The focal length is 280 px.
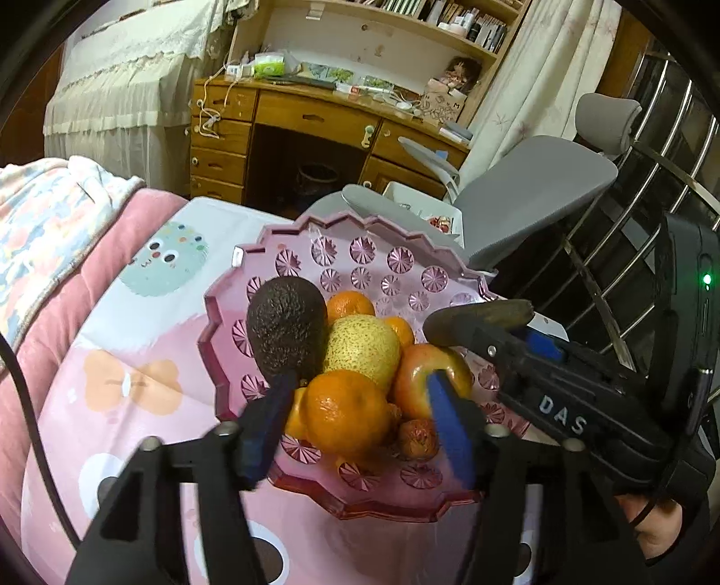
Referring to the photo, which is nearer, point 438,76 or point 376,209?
point 376,209

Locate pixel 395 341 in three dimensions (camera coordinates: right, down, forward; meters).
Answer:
(0.026, 0.026, 0.197)

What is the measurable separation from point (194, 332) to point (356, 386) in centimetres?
16.7

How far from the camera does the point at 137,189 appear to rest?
0.479 m

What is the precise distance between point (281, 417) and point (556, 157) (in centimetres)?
71.4

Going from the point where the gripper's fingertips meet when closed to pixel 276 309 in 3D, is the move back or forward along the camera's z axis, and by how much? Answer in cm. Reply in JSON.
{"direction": "forward", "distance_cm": 3.4}

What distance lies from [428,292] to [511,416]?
0.520 ft

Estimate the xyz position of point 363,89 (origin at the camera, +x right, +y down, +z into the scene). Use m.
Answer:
(0.021, -1.013, 1.014)

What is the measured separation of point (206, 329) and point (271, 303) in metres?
0.046

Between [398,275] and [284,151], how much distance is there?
1.346 metres

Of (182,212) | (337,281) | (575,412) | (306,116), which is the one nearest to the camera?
(575,412)

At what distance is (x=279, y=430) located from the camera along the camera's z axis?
0.287ft

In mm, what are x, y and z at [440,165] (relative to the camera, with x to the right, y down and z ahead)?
(270, -465, 809)

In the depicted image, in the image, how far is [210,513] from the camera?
4.3cm

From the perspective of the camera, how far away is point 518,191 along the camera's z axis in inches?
20.28

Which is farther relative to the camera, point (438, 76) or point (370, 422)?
point (438, 76)

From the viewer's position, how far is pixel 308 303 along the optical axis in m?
0.175

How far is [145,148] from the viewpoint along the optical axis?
33.48 inches

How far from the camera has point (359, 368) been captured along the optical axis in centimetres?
17.6

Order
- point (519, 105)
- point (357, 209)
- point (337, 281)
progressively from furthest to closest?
point (519, 105) > point (357, 209) > point (337, 281)

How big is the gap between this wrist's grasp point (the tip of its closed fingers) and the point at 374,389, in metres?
0.024

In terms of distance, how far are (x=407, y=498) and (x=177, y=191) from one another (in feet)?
5.093

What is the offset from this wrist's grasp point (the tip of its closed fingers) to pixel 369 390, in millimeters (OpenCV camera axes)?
(6, 11, 16)

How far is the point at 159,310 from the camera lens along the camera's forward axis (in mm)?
218

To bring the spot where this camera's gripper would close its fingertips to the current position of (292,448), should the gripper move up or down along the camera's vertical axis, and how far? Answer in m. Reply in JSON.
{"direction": "down", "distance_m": 0.049}

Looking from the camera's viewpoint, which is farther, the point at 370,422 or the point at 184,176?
the point at 184,176

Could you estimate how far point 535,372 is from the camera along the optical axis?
0.291 feet
